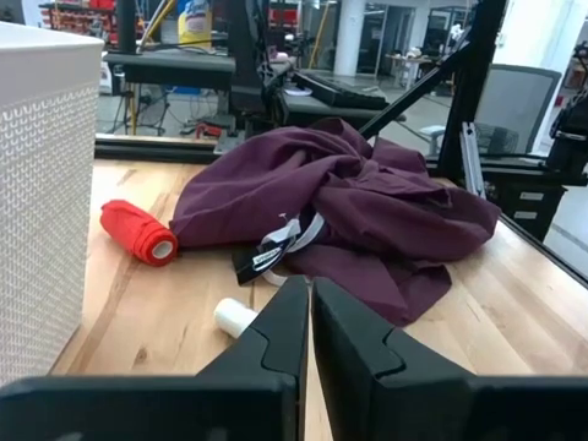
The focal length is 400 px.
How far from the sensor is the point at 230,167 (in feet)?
1.755

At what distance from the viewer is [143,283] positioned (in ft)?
1.341

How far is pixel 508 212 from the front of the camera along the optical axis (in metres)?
0.926

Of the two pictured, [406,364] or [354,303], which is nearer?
[406,364]

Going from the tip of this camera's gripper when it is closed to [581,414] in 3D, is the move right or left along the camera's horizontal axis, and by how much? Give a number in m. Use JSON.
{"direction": "right", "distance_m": 0.021}

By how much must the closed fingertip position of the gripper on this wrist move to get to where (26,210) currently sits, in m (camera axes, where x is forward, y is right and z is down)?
(0.080, -0.138, -0.025)

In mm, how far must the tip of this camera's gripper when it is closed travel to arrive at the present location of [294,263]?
341

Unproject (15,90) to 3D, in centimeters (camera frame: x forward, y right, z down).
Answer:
(16.1, -11.8, -5.5)

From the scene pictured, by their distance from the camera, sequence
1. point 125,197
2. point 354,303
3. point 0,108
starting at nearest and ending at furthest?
point 354,303
point 0,108
point 125,197

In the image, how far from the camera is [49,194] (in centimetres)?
20.9

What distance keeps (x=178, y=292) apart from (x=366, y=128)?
59.2 cm

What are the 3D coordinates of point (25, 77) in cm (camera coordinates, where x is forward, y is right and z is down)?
(16.5, -11.6, -6.2)

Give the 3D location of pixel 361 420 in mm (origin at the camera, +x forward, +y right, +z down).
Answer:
(65, 11, 33)

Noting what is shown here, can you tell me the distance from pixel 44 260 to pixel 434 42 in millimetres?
4959

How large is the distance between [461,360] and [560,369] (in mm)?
89

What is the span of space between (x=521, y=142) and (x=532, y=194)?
2.840 m

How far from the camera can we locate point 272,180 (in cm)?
46.9

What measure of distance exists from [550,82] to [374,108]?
2.835 m

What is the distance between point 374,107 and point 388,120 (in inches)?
12.37

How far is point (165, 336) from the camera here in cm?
34.2

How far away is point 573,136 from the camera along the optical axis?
35.51 inches

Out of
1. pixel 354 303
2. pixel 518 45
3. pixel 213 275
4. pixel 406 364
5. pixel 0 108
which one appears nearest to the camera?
pixel 406 364

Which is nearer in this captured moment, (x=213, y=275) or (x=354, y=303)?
(x=354, y=303)

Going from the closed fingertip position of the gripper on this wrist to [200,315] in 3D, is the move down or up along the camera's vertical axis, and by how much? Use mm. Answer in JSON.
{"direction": "down", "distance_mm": 71}

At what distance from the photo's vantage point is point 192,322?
361mm

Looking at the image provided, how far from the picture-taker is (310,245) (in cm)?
45.9

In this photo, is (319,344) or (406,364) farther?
(319,344)
